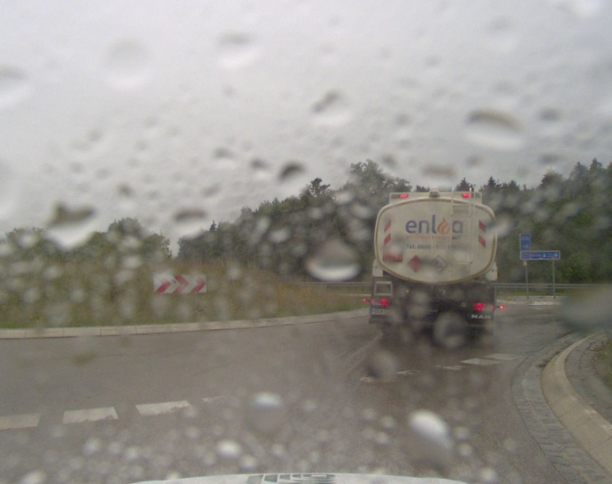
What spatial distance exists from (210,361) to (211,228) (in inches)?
147

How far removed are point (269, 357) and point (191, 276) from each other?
3.19m

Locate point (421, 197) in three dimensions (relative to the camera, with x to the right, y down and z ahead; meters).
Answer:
(2.29, -0.87, 11.09)

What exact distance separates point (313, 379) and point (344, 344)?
3.58 meters

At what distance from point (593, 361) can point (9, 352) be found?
954 centimetres

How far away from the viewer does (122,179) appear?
14.8 m

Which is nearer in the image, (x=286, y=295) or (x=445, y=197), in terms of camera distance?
(x=445, y=197)

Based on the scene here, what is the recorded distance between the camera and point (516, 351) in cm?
1021

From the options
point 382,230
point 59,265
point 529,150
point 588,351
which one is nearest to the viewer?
point 588,351

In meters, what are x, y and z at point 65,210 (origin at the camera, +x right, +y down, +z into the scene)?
(-6.49, -0.82, 14.42)

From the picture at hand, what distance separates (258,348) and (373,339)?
5308mm

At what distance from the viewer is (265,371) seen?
50.6ft

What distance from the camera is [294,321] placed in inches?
591

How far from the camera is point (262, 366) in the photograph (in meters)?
15.3

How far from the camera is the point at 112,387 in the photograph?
14.3m

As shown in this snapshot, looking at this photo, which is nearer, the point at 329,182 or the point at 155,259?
the point at 329,182

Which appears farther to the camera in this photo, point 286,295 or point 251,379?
point 286,295

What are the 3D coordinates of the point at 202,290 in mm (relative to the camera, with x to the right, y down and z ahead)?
(-3020, 1398, 15600)

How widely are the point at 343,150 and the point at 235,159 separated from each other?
17.3 ft

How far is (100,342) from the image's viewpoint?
1450cm

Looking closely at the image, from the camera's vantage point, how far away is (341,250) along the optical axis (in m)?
11.3

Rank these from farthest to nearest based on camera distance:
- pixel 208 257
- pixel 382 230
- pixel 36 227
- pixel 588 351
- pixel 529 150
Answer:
pixel 36 227, pixel 208 257, pixel 382 230, pixel 529 150, pixel 588 351

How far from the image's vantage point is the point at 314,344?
427 inches
